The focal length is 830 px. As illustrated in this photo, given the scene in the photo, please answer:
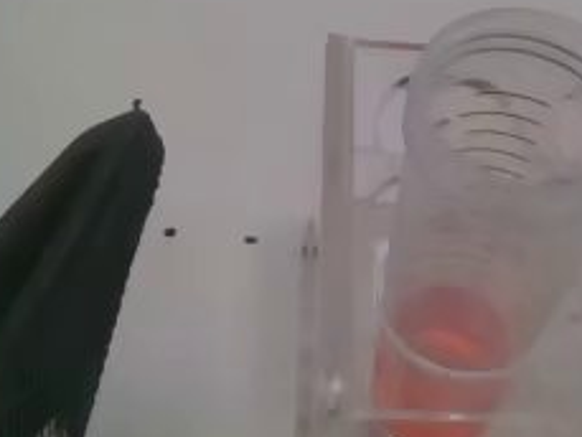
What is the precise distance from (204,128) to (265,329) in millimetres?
64

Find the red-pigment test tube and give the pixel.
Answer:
[491, 268]

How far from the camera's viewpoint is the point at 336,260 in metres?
0.137

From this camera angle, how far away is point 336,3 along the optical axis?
0.264 meters

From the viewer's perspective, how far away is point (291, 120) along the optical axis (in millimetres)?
238

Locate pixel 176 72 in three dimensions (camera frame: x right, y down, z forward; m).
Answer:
(-0.032, -0.043, 0.246)

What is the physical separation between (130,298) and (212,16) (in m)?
0.097

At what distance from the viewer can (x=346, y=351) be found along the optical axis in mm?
137

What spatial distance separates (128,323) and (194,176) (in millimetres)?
45

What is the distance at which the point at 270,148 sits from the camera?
0.232 m

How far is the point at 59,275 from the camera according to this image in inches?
3.74

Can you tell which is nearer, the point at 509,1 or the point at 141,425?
the point at 141,425

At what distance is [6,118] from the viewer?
0.772 ft

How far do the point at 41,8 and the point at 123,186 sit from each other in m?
0.163

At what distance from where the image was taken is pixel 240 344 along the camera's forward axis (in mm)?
202

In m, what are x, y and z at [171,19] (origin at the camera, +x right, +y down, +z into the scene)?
(-0.036, -0.061, 0.257)
